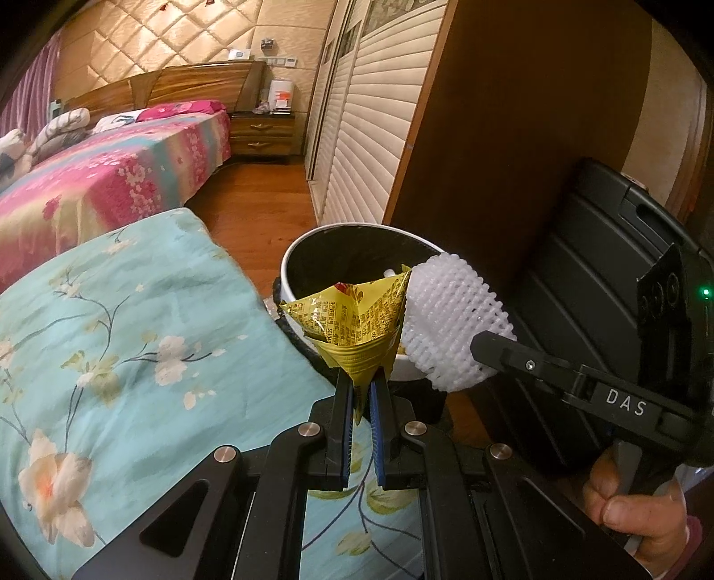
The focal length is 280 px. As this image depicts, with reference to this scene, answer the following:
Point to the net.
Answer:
[451,321]

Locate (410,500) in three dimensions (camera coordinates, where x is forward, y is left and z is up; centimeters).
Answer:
(14.5, -3.4, -12.3)

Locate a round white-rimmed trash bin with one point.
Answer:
[285,272]

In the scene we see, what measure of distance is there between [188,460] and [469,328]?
183mm

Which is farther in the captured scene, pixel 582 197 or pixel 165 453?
pixel 582 197

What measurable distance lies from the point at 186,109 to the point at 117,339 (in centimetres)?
179.9

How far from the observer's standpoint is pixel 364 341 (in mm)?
99

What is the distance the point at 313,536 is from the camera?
4.62 inches

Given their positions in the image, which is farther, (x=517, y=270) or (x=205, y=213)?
(x=205, y=213)

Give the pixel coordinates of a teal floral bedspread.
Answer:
[111, 338]

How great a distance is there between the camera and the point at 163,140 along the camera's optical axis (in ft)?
2.005

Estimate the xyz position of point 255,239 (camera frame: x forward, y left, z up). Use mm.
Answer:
(1114, 431, 283)

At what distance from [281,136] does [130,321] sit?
1.952m

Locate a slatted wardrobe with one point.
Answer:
(379, 133)

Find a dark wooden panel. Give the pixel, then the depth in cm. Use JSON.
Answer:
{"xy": [512, 133], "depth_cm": 29.7}

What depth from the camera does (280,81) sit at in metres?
1.503

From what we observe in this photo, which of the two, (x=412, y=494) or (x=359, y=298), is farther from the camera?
(x=412, y=494)

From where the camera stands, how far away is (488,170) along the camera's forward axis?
33.9cm

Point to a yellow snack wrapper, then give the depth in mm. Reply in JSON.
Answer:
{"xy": [352, 325], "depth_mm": 101}

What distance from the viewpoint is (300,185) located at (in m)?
1.614

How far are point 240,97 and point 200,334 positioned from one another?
2.121m

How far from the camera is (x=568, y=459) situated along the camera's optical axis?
36.8cm

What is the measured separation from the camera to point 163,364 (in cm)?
16.8
